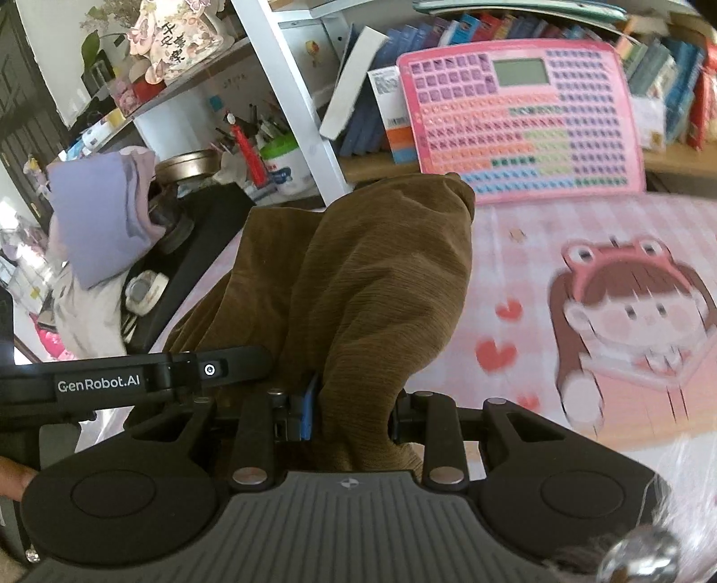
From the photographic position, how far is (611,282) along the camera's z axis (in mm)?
240

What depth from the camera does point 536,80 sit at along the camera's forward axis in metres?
0.297

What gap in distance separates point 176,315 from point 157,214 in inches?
6.57

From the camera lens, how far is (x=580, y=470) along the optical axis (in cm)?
4.9

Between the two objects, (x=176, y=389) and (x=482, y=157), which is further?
(x=482, y=157)

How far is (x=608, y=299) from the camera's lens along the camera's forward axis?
0.231 metres

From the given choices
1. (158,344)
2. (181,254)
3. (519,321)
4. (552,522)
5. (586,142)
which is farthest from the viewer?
(181,254)

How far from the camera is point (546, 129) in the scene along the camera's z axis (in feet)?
1.040

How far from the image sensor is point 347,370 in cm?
11.0

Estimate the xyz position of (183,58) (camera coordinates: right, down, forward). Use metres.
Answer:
(-0.246, -0.362, 0.363)

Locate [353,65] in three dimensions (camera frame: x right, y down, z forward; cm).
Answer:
(0.9, -29.1, 34.6)

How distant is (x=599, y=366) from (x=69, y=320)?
30.90 inches

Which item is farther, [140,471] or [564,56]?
[564,56]

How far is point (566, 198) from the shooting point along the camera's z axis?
1.115ft

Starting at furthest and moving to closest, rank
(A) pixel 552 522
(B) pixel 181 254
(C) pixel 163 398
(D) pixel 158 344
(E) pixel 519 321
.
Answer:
1. (B) pixel 181 254
2. (D) pixel 158 344
3. (E) pixel 519 321
4. (C) pixel 163 398
5. (A) pixel 552 522

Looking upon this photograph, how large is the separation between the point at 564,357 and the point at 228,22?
23.35 inches

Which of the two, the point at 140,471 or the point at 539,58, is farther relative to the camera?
the point at 539,58

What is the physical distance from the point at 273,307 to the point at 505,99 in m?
0.372

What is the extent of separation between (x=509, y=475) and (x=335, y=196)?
0.485m

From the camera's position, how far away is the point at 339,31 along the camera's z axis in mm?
508

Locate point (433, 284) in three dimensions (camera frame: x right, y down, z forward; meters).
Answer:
(0.033, -0.006, 0.126)

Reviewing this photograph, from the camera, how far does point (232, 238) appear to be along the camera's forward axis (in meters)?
0.557

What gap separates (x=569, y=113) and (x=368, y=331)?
1.316 ft
